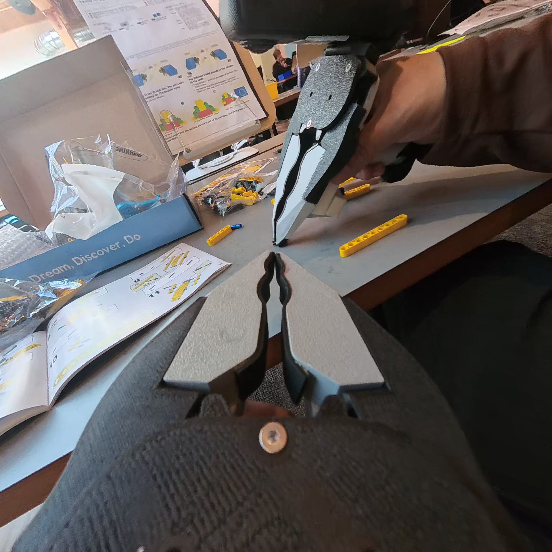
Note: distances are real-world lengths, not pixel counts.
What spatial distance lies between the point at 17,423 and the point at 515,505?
0.318 meters

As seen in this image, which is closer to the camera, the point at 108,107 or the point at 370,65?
the point at 370,65

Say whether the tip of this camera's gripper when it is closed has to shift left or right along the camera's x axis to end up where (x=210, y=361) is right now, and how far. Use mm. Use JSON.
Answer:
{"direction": "left", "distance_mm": 19}

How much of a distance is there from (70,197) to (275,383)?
0.811 metres

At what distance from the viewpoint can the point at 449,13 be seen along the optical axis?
0.700 m

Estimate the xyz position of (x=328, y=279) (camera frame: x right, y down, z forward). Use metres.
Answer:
(0.043, 0.003, 0.191)

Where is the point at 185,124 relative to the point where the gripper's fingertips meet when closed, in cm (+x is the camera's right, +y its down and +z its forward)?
(-21.9, -35.1, 40.9)

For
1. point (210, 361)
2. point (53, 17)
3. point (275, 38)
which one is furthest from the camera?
point (53, 17)

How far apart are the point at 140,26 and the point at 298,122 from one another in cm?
66.8

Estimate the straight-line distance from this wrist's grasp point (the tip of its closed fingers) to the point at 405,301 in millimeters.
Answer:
182

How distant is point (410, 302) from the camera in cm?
25.0

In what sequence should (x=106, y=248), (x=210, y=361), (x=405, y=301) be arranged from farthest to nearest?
1. (x=106, y=248)
2. (x=405, y=301)
3. (x=210, y=361)

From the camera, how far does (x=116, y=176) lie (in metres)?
0.278

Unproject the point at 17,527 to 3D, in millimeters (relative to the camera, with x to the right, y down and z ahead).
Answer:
(-554, 540, 496)

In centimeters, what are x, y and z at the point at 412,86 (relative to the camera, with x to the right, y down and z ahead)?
(9.9, -13.8, 16.9)

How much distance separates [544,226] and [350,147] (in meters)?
1.385

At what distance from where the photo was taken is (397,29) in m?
0.153

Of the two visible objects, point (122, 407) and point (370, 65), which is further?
point (370, 65)

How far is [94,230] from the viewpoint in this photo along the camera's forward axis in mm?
286

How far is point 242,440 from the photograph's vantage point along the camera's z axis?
0.162 feet

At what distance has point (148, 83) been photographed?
0.539 meters

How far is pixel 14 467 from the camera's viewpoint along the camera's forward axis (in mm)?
147

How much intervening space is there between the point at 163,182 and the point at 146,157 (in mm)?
58

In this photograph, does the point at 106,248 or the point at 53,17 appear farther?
the point at 53,17

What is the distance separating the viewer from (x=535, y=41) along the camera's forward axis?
148mm

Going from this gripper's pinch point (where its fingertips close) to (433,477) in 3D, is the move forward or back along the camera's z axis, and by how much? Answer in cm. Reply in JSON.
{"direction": "back", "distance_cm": 10.8}

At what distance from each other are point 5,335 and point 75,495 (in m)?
0.311
